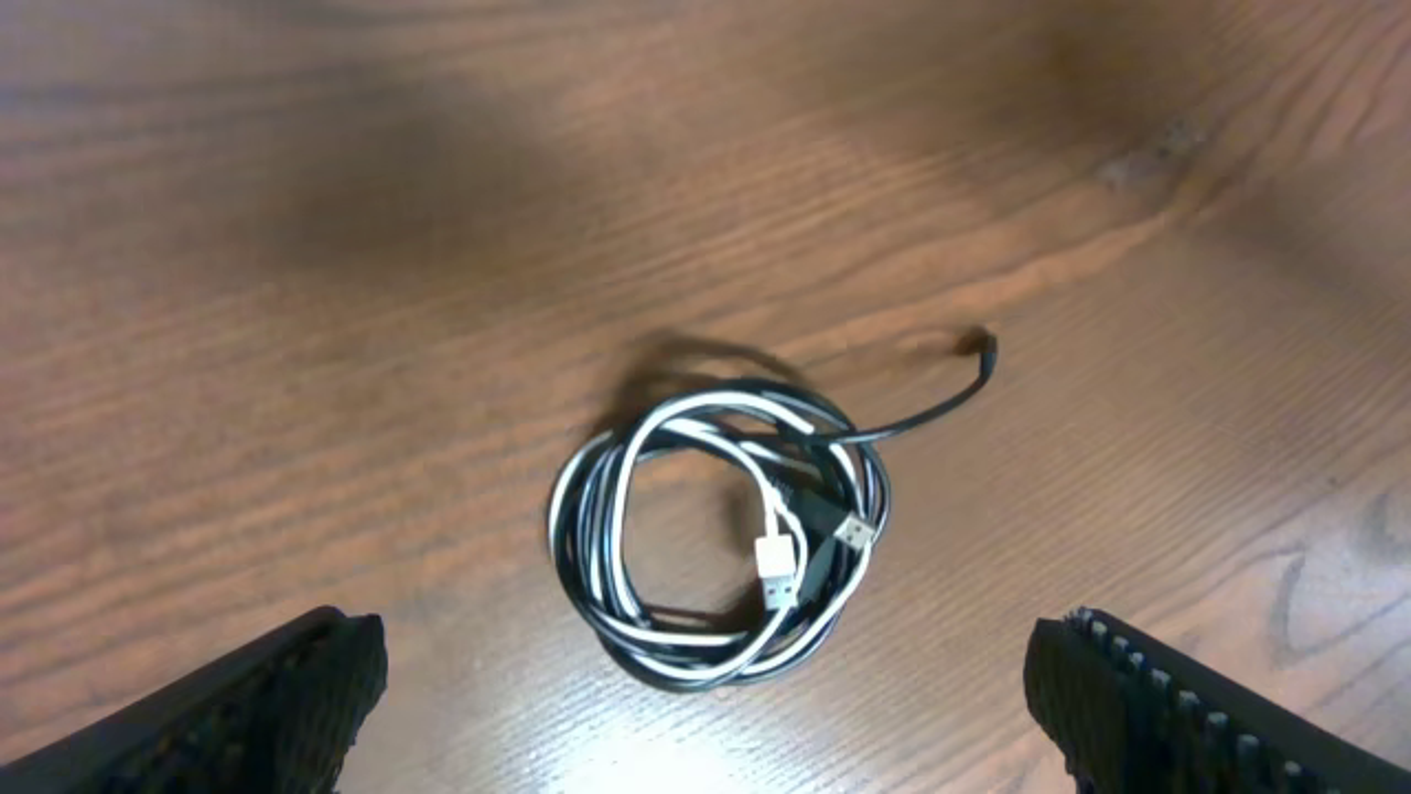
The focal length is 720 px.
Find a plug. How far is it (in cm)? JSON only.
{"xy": [777, 561], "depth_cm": 26.4}
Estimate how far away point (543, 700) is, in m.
0.267
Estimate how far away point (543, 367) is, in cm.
28.4
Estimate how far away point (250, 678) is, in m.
0.074
